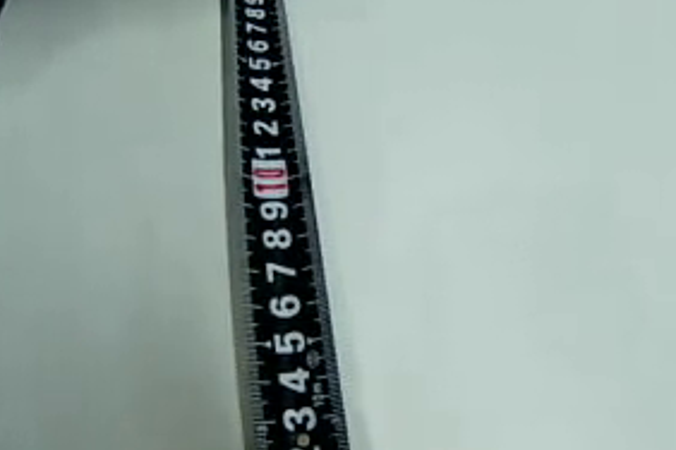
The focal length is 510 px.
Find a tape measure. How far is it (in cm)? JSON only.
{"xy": [288, 362], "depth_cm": 12.6}
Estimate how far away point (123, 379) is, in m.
0.142
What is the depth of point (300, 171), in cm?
15.0
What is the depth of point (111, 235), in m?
0.159
